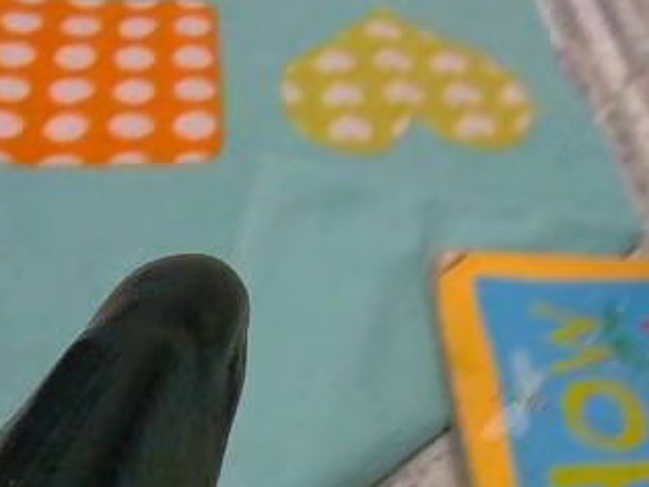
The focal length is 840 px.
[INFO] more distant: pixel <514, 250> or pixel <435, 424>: pixel <514, 250>
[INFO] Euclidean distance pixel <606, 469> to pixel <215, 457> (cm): 20.6
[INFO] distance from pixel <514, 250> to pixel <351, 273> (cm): 7.0
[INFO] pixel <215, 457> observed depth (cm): 9.5
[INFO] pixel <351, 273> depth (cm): 31.9
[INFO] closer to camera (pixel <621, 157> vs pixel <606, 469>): pixel <606, 469>
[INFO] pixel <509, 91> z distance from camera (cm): 41.8
